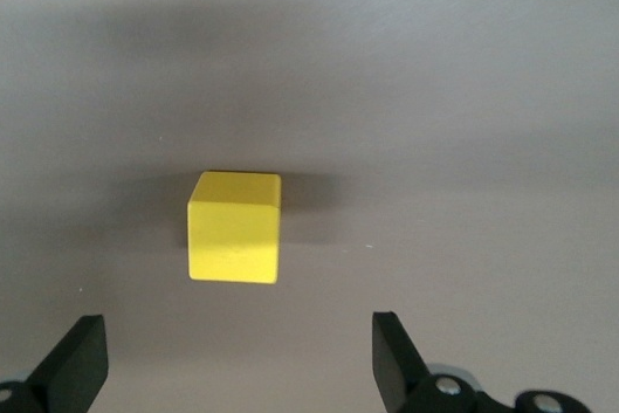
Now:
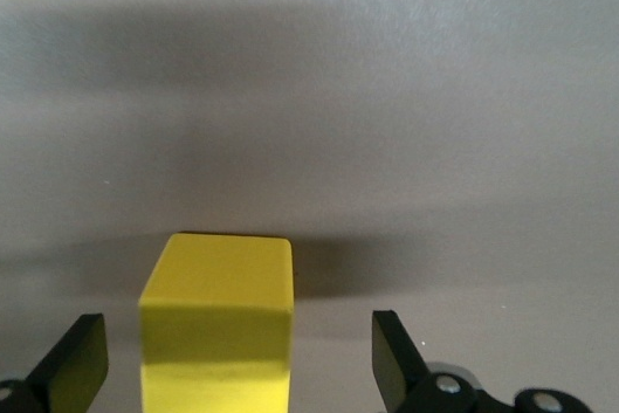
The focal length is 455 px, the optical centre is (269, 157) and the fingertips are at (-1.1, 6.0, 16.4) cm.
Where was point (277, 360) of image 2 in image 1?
[271, 240]
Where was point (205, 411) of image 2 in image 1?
[226, 272]
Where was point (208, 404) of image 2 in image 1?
[229, 267]
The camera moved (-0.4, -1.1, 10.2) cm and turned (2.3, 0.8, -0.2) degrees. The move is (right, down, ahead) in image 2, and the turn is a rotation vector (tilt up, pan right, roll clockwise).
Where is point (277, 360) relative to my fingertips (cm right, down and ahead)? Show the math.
Match in image 1: (271, 240)
Lens distortion: small
With the camera's turn undone = (271, 240) rotated by (-2.3, -0.8, 0.2) degrees = (264, 259)
Disparity in y = 259 - 360 = -101 px
Pixels from centre = 259 - 157 = 102 px
Depth = (focal length * move down - pixels from centre * move ahead) / disparity = (455 * (-1.1) - 102 * 10.2) / (-101) = (-500.5 - 1040.4) / (-101) = -1540.9 / (-101) = 15.3 cm
Right of the camera = (x - centre x) * depth / focal length = (277 - 269) * 15.3 / 455 = 0.3 cm
Down from the camera = (y - centre y) * depth / focal length = (360 - 157) * 15.3 / 455 = 6.8 cm
Offset = (right, down, depth) - fingertips = (0.3, 6.8, 15.3) - (-1.1, 6.0, 16.4) = (1.4, 0.8, -1.1) cm
Between the fingers? yes
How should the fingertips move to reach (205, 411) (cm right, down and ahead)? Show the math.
Match in image 1: (226, 272)
Lens distortion: small
With the camera's turn undone = (226, 272) rotated by (-2.3, -0.8, 0.2) degrees = (219, 292)
Disparity in y = 292 - 411 = -119 px
Pixels from centre = 292 - 157 = 135 px
Depth = (focal length * move down - pixels from centre * move ahead) / disparity = (455 * (-1.1) - 135 * 10.2) / (-119) = (-500.5 - 1377) / (-119) = -1877.5 / (-119) = 15.8 cm
Right of the camera = (x - centre x) * depth / focal length = (205 - 269) * 15.8 / 455 = -2.2 cm
Down from the camera = (y - centre y) * depth / focal length = (411 - 157) * 15.8 / 455 = 8.8 cm
Offset = (right, down, depth) - fingertips = (-2.2, 8.8, 15.8) - (-1.1, 6.0, 16.4) = (-1.1, 2.8, -0.6) cm
Between the fingers? no
